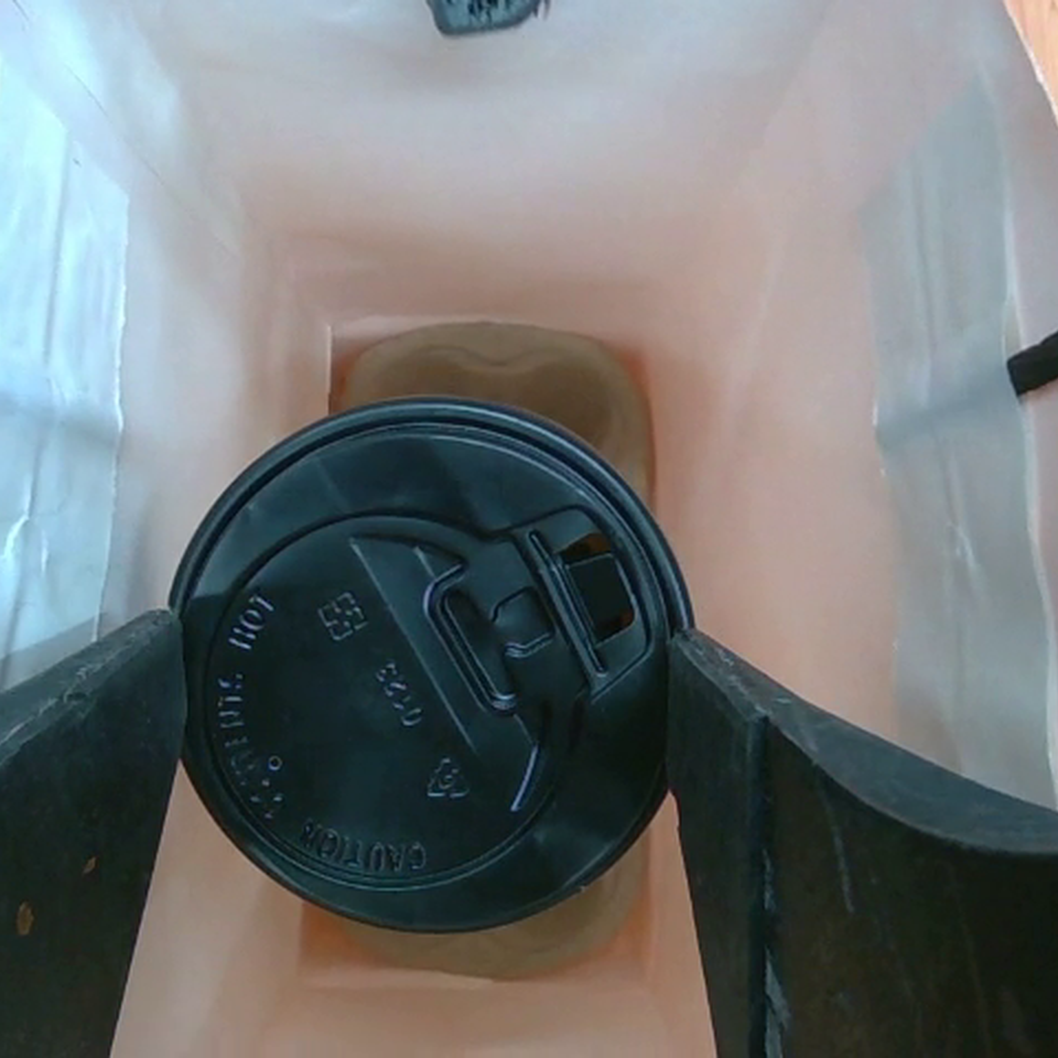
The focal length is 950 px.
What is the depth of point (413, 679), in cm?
14.5
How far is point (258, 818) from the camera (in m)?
0.15
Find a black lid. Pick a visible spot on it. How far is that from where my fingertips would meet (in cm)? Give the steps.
Where the fingertips would meet: at (422, 638), depth ≈ 14.9 cm
Black lid: at (433, 605), depth ≈ 14.4 cm
Forward = object depth − fingertip depth = 14.4 − 14.9 = -0.5 cm
Right of the fingertips ≈ 0.2 cm
Down from the fingertips ≈ -0.6 cm
Total distance = √(forward² + right² + down²) = √((-0.5)² + 0.2² + (-0.6)²) = 0.8 cm
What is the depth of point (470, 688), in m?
0.14
